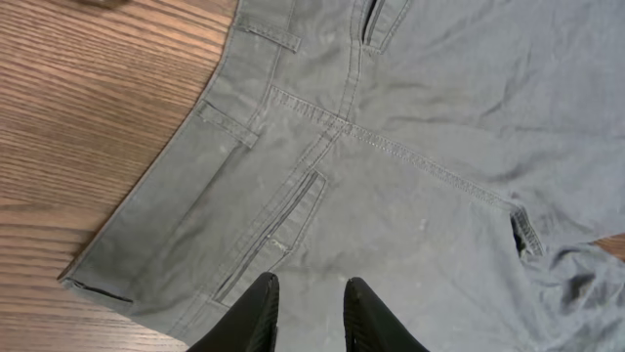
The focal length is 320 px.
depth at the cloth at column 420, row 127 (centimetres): 29
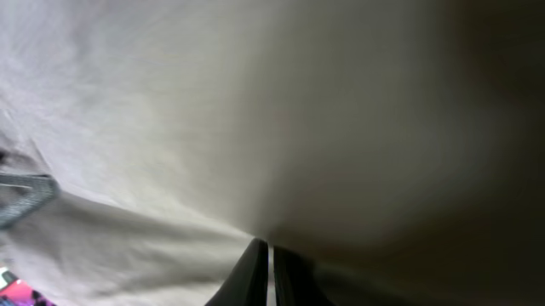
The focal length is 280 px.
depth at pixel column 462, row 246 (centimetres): 7
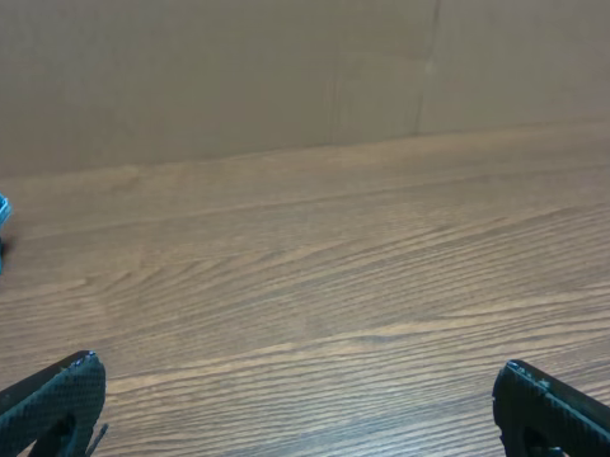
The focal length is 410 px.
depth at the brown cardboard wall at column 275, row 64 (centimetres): 56
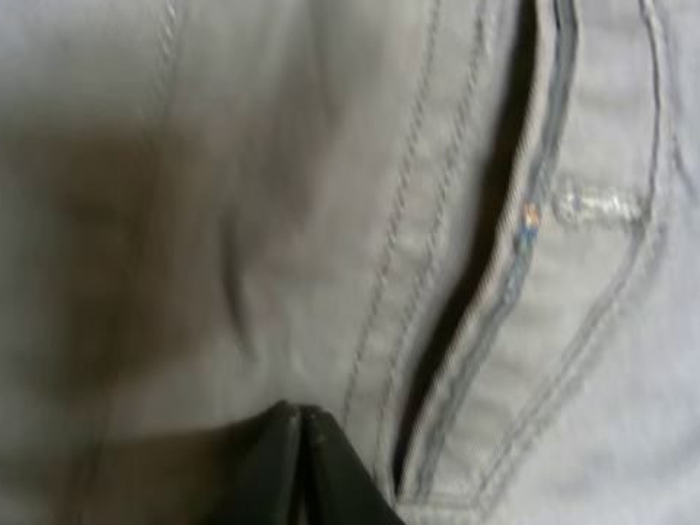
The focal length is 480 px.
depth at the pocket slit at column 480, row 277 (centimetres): 11
